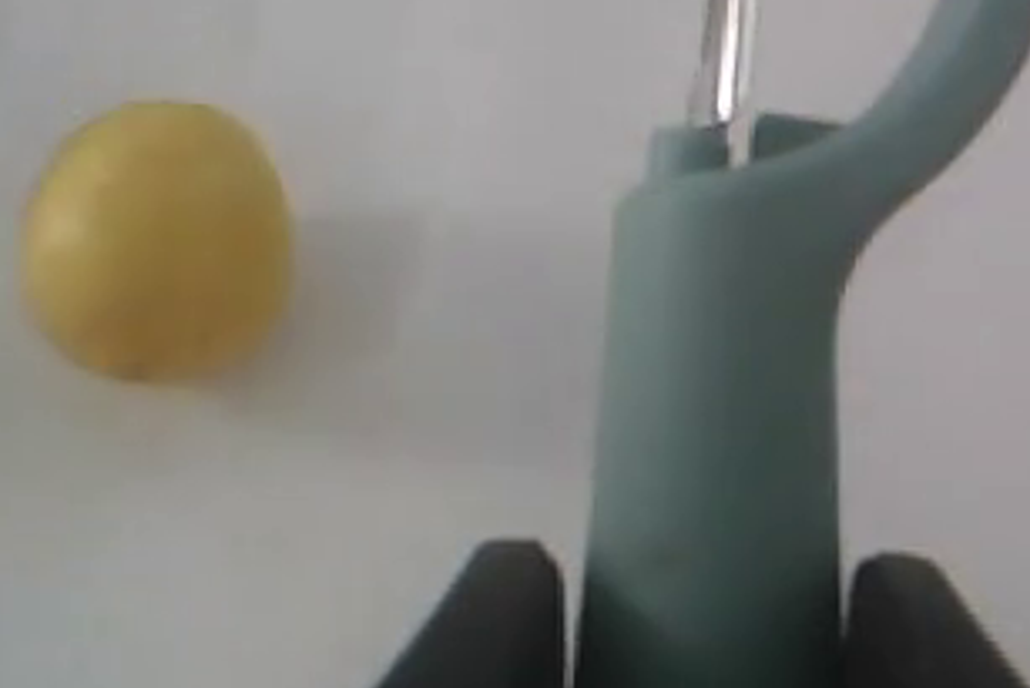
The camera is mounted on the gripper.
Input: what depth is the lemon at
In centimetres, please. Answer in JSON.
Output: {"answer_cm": 34}
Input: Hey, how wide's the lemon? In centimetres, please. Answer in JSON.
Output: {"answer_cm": 6}
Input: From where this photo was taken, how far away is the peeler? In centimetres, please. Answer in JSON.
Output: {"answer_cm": 11}
